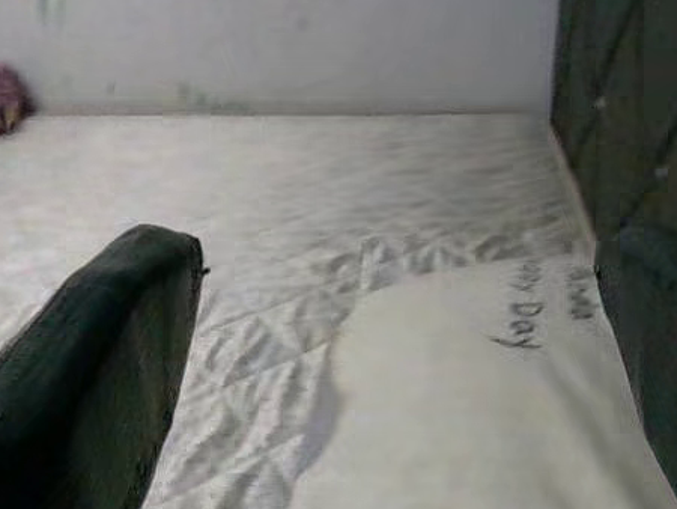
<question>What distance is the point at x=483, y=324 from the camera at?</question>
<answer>45.0cm</answer>
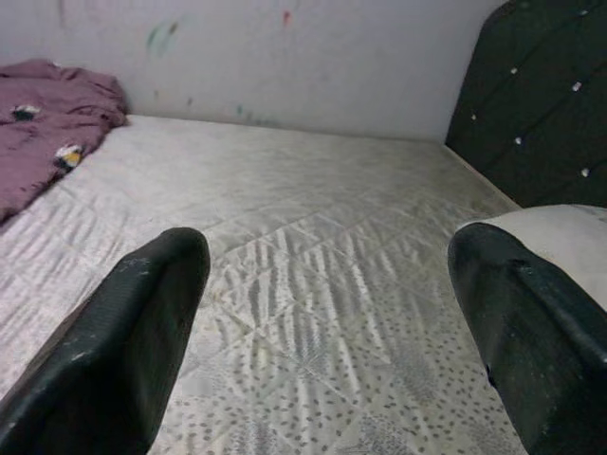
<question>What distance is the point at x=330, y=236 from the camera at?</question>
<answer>85.7cm</answer>
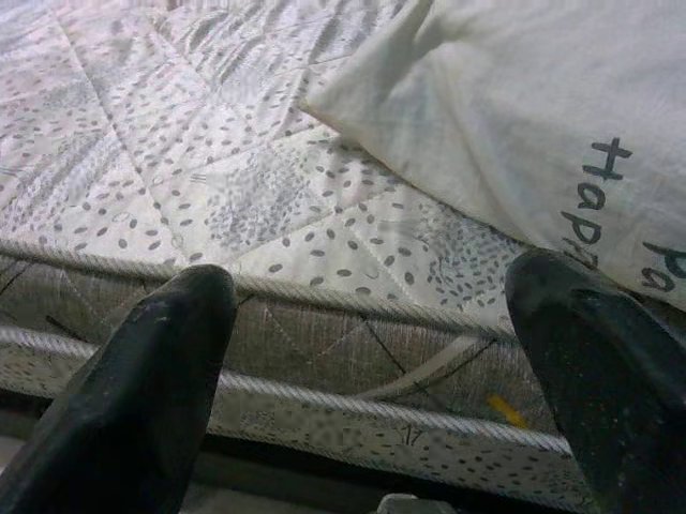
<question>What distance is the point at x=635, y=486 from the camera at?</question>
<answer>6.2cm</answer>
